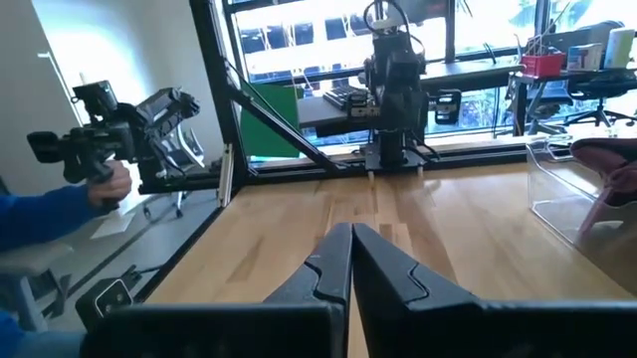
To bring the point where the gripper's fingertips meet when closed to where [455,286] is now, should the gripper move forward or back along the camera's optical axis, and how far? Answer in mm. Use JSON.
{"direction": "back", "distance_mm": 44}

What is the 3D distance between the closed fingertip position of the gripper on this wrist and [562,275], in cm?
38.8

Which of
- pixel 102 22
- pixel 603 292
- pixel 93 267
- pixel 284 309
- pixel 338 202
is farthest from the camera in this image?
pixel 102 22

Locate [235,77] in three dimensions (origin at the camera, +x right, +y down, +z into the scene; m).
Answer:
(-0.201, -0.234, 0.729)

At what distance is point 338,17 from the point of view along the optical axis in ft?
10.578

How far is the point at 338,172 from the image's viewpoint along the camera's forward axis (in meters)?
0.772

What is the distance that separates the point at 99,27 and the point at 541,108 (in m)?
4.109

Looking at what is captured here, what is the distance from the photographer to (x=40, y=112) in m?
2.594

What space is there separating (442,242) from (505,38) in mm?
3090

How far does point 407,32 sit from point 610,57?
2.356 meters

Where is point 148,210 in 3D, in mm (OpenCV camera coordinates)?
(-1794, 305, 3288)

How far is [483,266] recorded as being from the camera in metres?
0.409

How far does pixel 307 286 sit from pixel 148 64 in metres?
3.970

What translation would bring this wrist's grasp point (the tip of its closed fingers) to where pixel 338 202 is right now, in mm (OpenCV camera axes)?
(19, 25, 538)

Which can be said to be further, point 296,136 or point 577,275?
point 296,136

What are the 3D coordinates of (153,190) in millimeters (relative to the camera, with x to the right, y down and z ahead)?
(-465, 27, 877)

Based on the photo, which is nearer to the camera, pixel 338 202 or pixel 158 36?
pixel 338 202

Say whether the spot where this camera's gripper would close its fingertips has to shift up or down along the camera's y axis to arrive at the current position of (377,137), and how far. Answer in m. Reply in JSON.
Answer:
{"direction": "up", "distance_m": 0.116}

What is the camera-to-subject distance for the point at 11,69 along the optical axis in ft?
8.093

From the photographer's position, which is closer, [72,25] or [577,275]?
[577,275]

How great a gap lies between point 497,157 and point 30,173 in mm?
3538

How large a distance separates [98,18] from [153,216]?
6.069ft

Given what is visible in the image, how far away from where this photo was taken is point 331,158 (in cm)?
84.8

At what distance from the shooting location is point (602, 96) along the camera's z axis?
2766mm

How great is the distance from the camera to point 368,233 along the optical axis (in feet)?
0.311

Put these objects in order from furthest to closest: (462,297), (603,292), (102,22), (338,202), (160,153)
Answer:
1. (102,22)
2. (160,153)
3. (338,202)
4. (603,292)
5. (462,297)

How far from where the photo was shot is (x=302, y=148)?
0.758 metres
